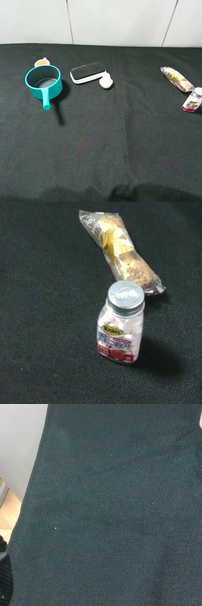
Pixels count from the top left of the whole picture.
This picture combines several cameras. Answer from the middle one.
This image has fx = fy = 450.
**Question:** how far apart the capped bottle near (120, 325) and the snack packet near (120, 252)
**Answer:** 11.1 centimetres

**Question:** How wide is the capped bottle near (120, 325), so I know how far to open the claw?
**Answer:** 4.1 centimetres

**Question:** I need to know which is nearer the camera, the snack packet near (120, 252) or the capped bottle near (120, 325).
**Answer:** The capped bottle

